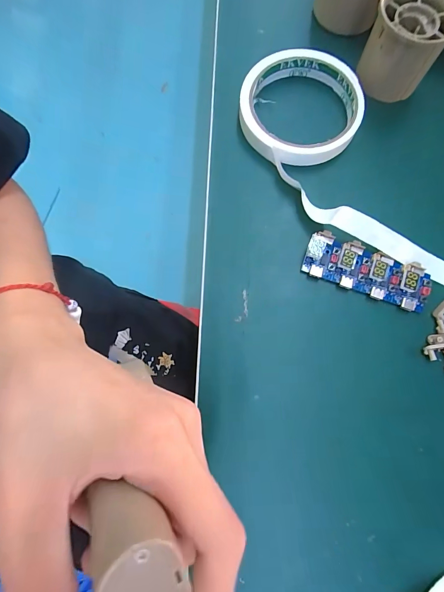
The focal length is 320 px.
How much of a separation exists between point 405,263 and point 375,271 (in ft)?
0.090

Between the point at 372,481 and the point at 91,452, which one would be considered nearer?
the point at 91,452

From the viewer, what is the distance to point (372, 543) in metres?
0.184

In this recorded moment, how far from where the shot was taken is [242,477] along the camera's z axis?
204 mm

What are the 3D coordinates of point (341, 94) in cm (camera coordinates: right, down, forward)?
(9.6, -16.2, 24.5)

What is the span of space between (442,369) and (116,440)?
0.203m

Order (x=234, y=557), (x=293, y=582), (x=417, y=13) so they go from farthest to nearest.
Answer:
(x=417, y=13) > (x=293, y=582) > (x=234, y=557)

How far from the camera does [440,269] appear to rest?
0.703 ft

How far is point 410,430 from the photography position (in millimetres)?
198

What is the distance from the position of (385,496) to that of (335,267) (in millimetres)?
144

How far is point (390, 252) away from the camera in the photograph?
0.695 feet

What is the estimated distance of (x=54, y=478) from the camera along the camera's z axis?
0.116 meters

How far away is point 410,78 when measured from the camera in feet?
0.750

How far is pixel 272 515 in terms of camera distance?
7.67 inches

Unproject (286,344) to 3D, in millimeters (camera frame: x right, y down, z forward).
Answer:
(44, 32, 212)

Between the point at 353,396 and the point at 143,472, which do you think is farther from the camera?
the point at 353,396

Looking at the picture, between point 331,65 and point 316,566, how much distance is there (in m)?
0.339

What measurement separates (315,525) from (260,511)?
3.3 cm

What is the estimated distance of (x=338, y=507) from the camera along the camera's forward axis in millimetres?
192

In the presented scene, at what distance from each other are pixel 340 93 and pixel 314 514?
0.301 m

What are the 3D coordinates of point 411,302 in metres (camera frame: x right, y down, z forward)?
(0.129, 0.004, 0.210)

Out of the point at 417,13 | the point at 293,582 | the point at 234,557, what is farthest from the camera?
the point at 417,13

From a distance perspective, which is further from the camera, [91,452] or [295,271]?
[295,271]
